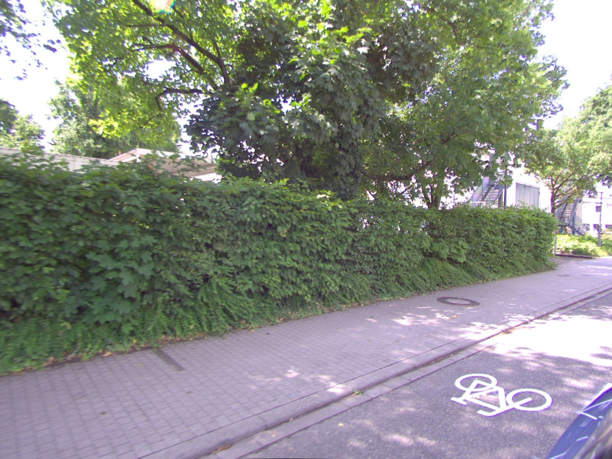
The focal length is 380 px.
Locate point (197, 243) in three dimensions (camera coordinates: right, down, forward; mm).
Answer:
(-1438, 180, 4950)

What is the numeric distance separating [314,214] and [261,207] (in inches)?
42.3

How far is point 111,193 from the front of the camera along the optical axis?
401cm

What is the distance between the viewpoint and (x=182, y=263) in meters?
4.76

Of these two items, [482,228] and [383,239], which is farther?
[482,228]

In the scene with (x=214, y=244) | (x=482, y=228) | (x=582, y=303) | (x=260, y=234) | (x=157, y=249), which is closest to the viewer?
(x=157, y=249)

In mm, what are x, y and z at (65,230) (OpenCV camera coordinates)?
(-2544, 11, 3905)

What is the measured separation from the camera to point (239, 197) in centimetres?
550

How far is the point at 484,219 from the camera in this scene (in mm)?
10249

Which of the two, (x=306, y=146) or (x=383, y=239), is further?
(x=306, y=146)

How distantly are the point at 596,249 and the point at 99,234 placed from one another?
2444 cm

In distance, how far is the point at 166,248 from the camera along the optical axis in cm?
464

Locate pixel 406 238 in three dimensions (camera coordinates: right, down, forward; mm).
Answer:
(2017, 165, 7805)

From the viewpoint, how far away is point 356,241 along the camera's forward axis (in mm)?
7062

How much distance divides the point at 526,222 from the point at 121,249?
12083 mm

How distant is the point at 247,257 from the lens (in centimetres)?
538

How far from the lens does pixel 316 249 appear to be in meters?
6.10

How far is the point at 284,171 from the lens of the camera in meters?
7.54

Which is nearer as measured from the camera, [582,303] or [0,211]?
[0,211]

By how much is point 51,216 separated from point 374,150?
937cm

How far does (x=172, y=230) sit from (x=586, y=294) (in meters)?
9.04

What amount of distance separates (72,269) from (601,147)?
26.6 meters

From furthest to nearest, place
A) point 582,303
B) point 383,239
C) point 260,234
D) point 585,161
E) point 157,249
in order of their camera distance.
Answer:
point 585,161, point 582,303, point 383,239, point 260,234, point 157,249
